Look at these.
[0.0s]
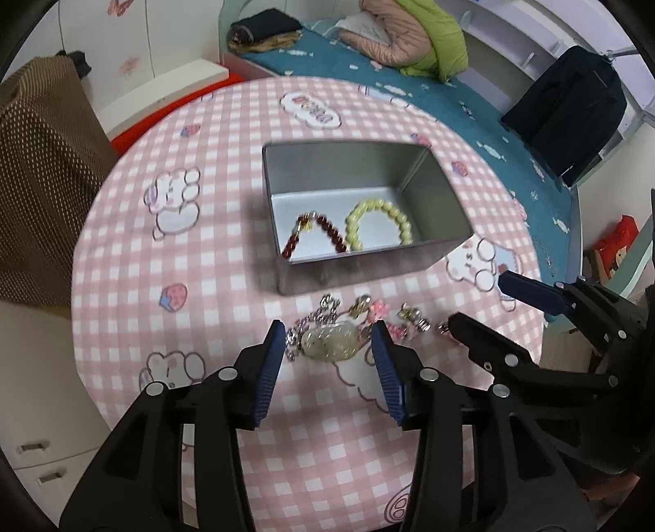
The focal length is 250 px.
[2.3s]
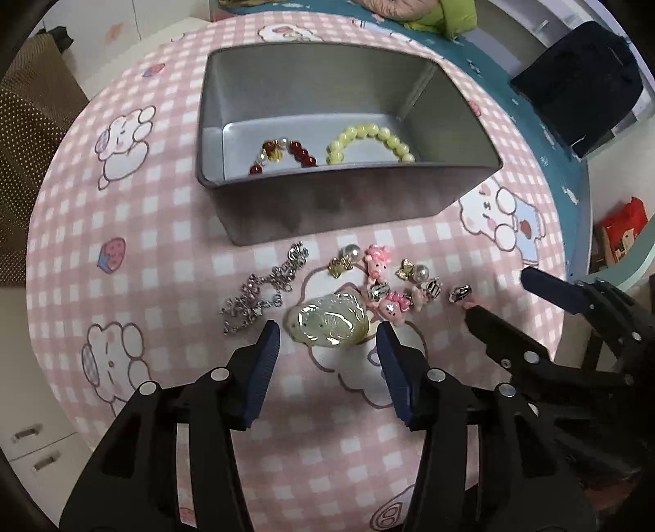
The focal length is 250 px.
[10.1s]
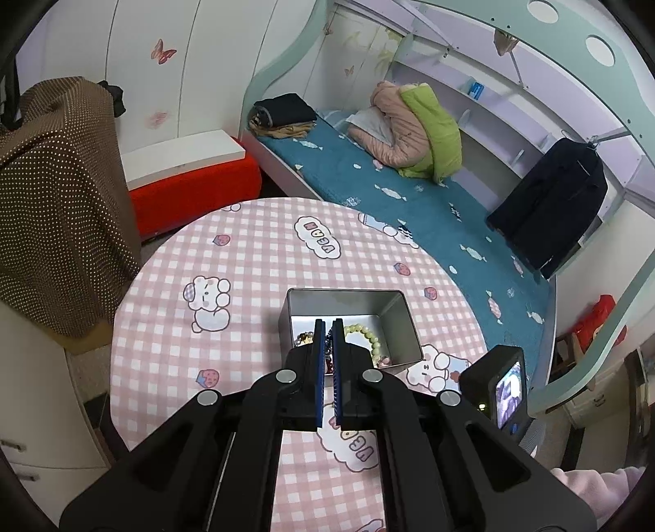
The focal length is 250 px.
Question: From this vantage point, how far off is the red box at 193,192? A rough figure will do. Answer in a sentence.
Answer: The red box at 193,192 sits about 99 centimeters away.

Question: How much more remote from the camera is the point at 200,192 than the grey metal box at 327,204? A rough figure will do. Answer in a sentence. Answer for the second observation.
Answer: The point at 200,192 sits 3 centimeters further back.

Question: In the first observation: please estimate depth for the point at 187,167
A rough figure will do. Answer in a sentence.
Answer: That's 22 centimeters.

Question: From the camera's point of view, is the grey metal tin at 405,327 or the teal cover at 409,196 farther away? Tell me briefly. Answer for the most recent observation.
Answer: Farther: the teal cover

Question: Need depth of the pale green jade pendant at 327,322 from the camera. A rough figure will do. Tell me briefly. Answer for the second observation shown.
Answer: 13 centimeters or so.

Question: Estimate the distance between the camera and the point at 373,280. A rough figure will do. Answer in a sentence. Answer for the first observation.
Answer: It's 21 centimeters away.

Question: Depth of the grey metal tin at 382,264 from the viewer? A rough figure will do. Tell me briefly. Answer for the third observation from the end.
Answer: Close to 17 centimeters.

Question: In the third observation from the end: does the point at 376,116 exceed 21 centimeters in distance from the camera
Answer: Yes.

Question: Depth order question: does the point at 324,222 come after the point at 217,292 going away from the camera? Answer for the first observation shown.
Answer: Yes.

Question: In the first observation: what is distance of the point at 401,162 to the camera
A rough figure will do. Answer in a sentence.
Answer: It's 21 centimeters away.

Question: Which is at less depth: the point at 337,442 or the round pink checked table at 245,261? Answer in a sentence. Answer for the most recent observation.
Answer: The point at 337,442 is closer.

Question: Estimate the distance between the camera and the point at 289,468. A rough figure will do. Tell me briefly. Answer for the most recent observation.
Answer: Looks like 19 centimeters.

